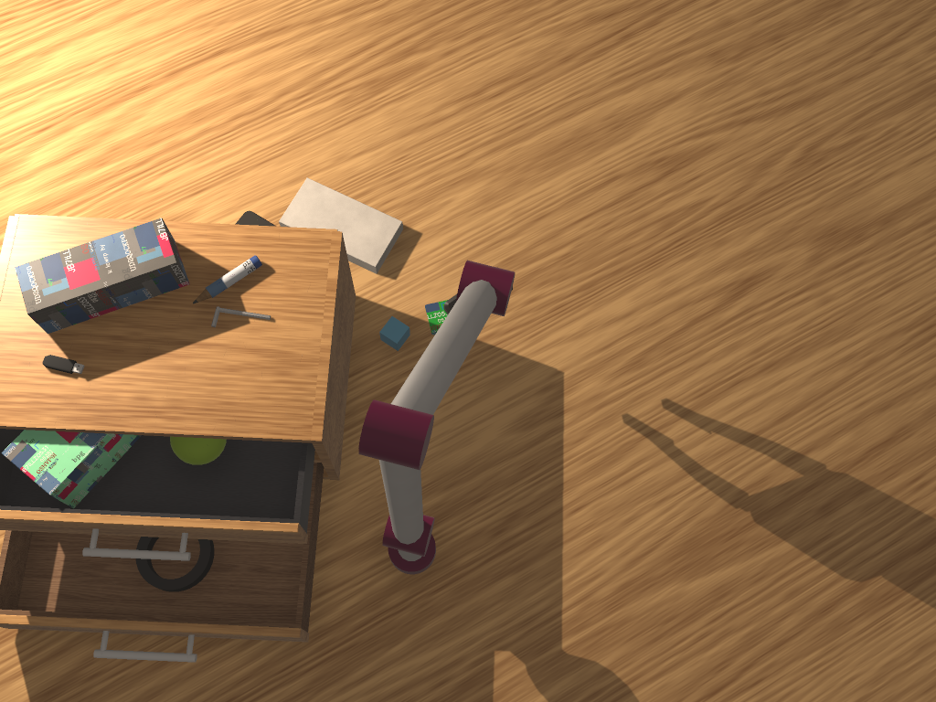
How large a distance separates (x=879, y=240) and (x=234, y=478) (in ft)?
3.659

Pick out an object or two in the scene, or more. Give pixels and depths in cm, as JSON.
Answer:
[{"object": "marker", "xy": [229, 279], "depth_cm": 132.8}, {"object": "box", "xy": [101, 276], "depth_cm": 126.8}]

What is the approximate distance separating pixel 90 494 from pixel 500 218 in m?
0.770

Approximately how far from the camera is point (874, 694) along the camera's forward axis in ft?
4.551

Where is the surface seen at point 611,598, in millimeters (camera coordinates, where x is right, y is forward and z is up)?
(210, 1426, -361)

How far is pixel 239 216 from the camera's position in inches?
64.21

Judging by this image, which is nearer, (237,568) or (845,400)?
(237,568)

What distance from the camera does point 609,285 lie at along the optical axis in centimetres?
160.1

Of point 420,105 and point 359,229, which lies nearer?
point 359,229

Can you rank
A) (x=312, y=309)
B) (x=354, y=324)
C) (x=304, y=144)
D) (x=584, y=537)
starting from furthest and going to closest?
1. (x=304, y=144)
2. (x=354, y=324)
3. (x=584, y=537)
4. (x=312, y=309)

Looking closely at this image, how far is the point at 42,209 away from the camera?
162.7 centimetres

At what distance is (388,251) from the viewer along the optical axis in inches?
63.25

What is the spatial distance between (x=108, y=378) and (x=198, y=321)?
13.9 cm

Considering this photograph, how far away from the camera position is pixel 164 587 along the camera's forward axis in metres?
1.377

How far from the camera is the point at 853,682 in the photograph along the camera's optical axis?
4.568ft

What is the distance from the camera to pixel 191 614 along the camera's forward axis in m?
1.388

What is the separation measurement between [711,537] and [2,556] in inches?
39.80

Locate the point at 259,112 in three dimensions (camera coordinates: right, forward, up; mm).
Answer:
(-364, 1702, 415)
